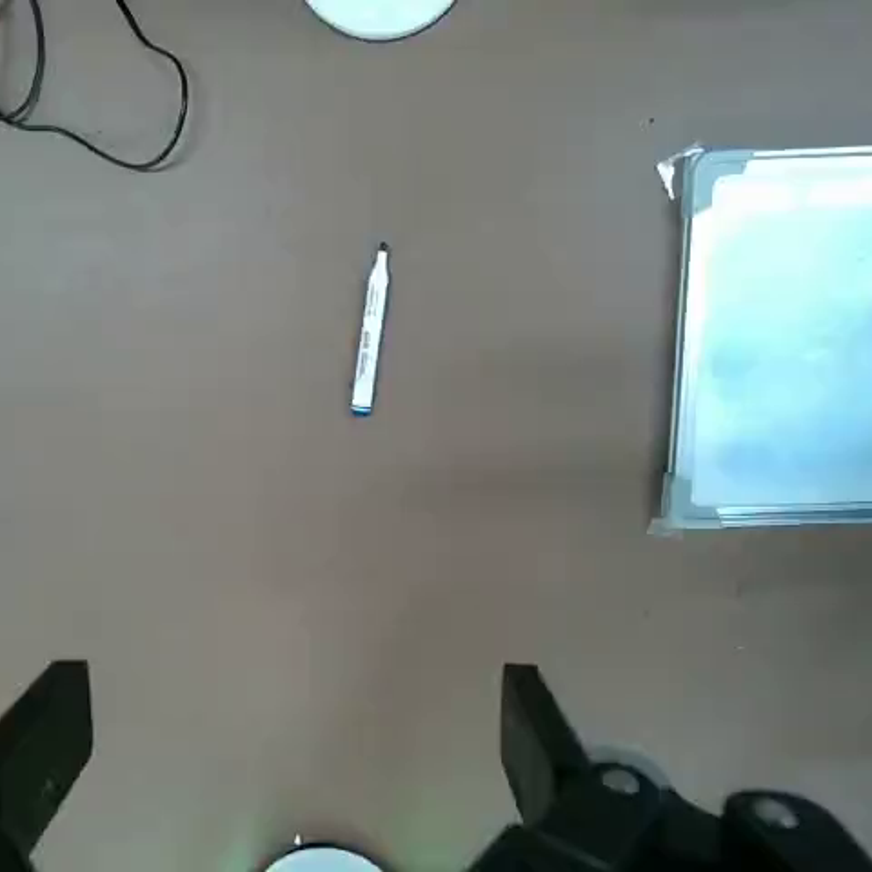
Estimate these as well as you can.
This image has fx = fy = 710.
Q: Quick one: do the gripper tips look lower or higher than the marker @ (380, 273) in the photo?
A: lower
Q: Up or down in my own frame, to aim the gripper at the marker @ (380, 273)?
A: up
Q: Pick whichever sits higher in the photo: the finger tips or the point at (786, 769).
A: the finger tips
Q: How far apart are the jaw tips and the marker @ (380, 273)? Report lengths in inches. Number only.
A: 17.5
